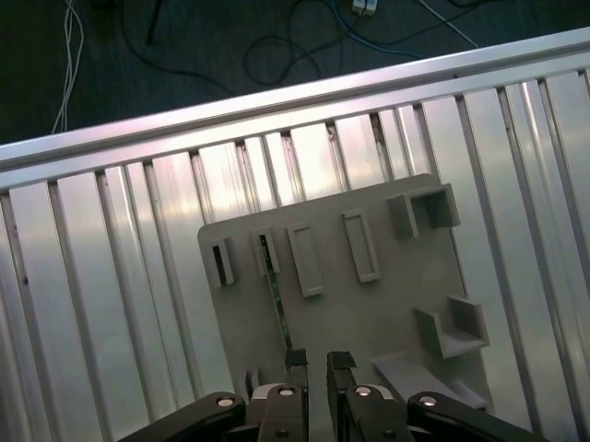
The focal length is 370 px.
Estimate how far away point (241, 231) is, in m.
0.300
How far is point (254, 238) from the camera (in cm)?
28.3
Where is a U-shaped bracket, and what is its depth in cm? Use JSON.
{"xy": [451, 324], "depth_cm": 30.5}
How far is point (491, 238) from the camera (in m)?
0.321
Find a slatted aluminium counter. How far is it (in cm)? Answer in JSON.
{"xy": [110, 277], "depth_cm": 30.1}
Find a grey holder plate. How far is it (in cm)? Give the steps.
Position in the image: (368, 230)
Endpoints: (224, 343), (462, 287)
Apparent span = sqrt((462 - 224)^2 + (343 - 287)^2) = 244 px
True span ≈ 20.5 cm
Distance from the camera = focal length * true span / apparent span = 370 * 20.5 / 244 = 31.1 cm
